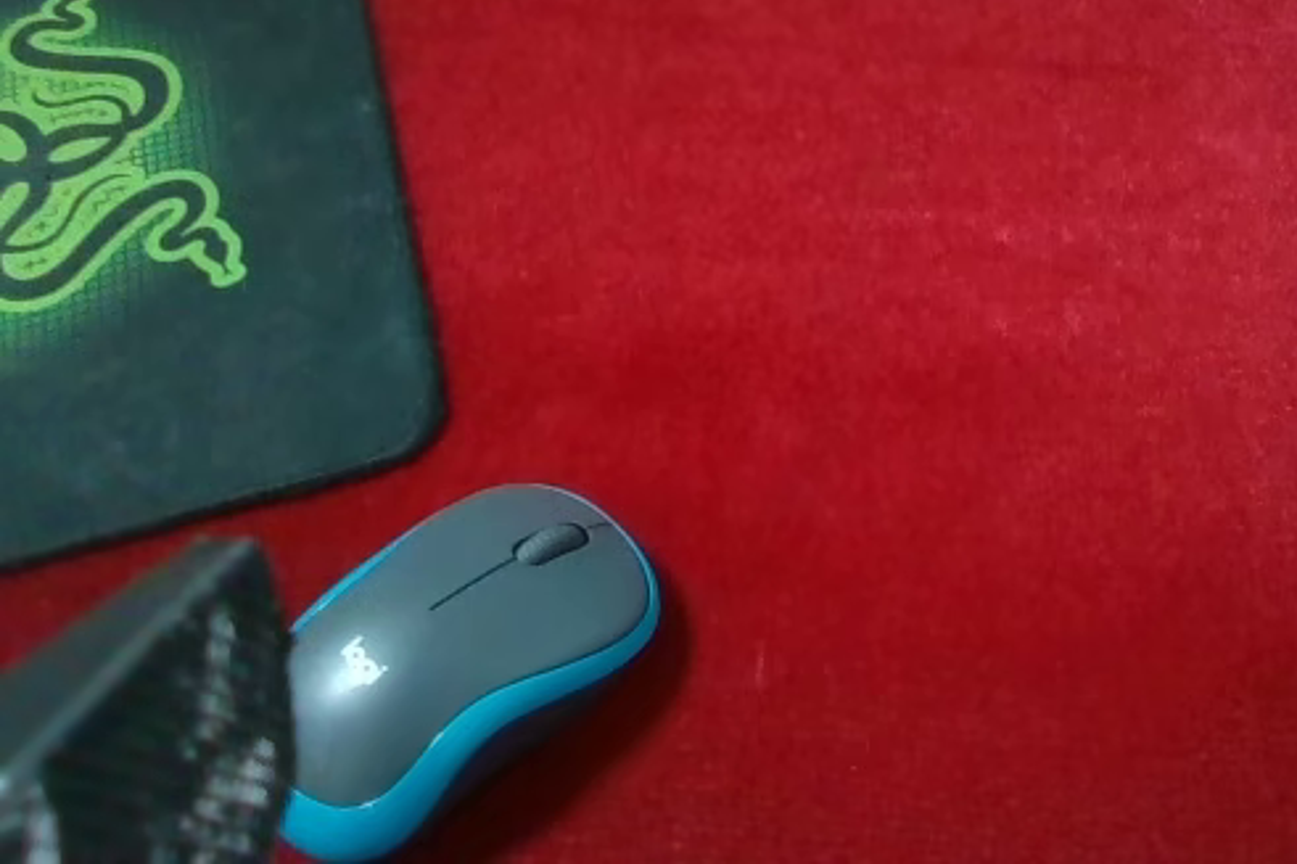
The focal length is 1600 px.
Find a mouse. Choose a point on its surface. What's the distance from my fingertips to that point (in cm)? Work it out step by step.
Where the fingertips would meet: at (883, 631), depth ~ 12.0 cm
Mouse: at (476, 653), depth ~ 34.7 cm
Ahead = object depth - fingertip depth = 34.7 - 12.0 = 22.7 cm
Right of the fingertips ~ -8.2 cm
Down from the fingertips ~ 6.1 cm
Distance = sqrt(ahead**2 + right**2 + down**2) = sqrt(22.7**2 + (-8.2)**2 + 6.1**2) = 24.9 cm
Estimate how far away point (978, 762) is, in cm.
36.4
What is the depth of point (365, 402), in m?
0.426
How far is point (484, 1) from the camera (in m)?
0.527
